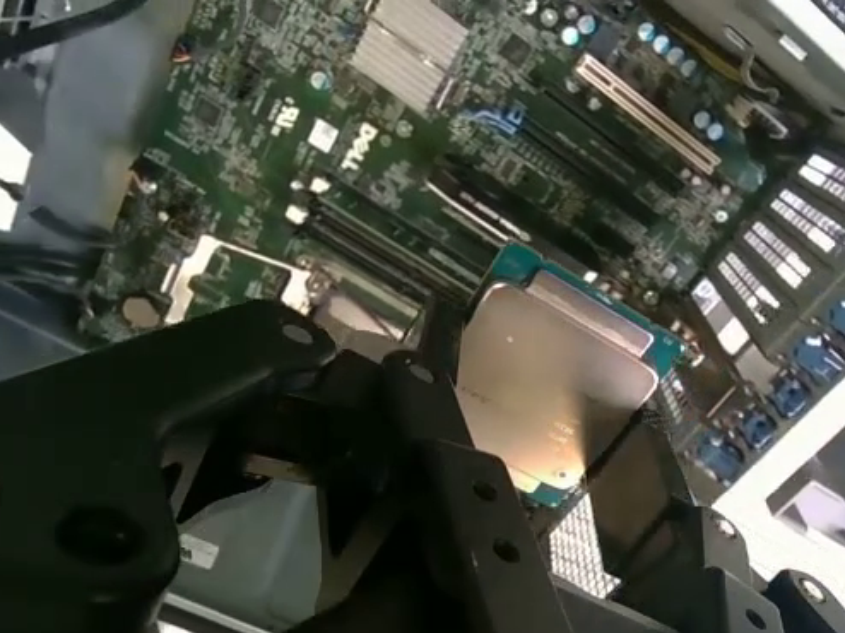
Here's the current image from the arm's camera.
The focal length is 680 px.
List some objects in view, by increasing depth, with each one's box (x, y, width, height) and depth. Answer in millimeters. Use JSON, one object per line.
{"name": "silver heat sink", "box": [351, 0, 118, 113], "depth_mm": 322}
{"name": "green computer motherboard", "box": [87, 0, 722, 339], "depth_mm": 349}

